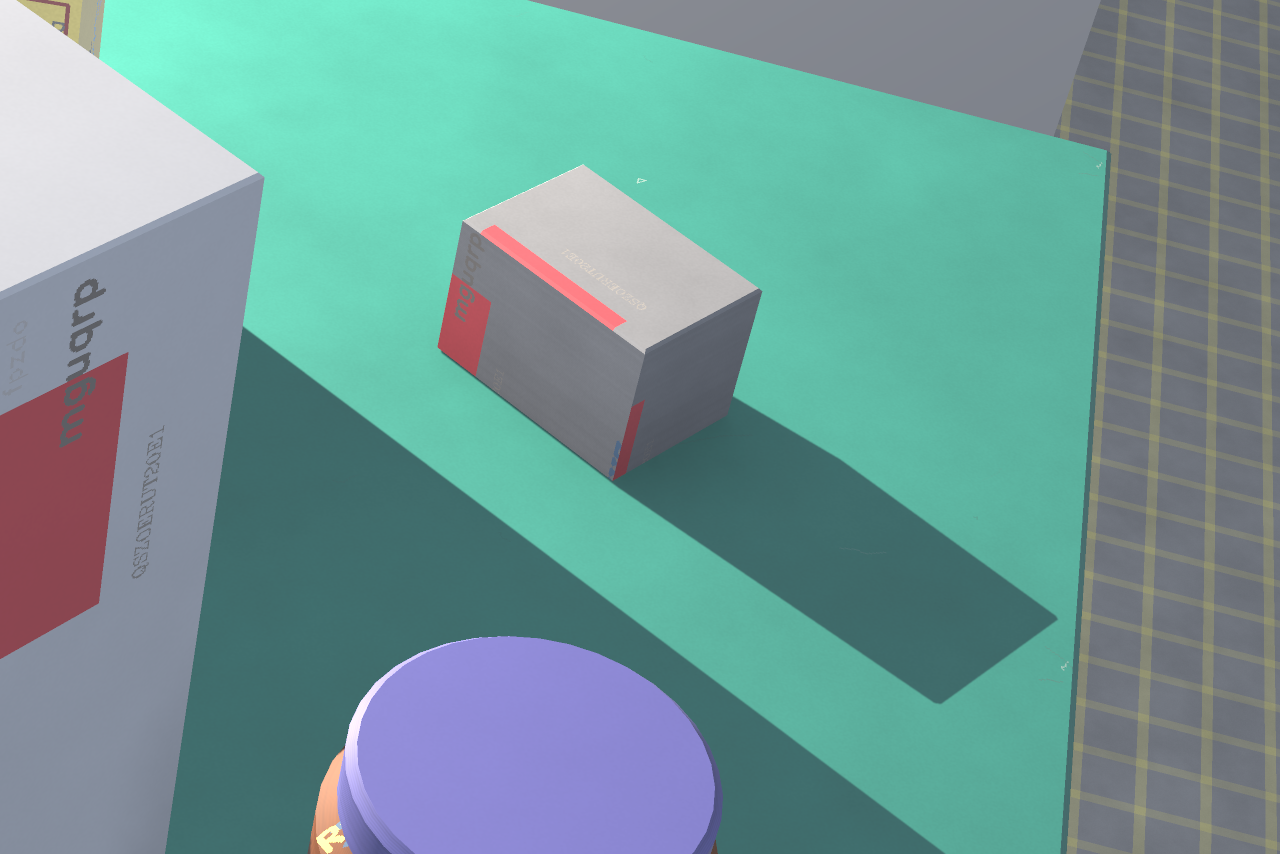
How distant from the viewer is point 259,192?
48.7 centimetres

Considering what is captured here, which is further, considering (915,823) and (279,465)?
(279,465)

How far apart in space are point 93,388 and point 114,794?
10.8 cm

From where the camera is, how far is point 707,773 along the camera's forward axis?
57.5 centimetres

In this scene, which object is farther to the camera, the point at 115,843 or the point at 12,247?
the point at 115,843

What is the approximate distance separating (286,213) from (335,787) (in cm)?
29.6

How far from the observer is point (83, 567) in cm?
50.8

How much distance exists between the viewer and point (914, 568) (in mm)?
778

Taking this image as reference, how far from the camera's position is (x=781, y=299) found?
856 mm

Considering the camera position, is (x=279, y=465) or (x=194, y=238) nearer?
(x=194, y=238)

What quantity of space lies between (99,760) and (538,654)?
0.296ft

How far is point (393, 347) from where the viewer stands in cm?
80.5

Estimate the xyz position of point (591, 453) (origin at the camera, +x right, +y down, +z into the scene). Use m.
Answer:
(-0.013, 0.007, 0.781)

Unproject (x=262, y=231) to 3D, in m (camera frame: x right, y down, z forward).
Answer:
(-0.104, -0.054, 0.832)

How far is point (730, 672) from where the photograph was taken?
73.5cm

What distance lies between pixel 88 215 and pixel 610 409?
0.313m

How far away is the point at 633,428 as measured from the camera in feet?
2.531
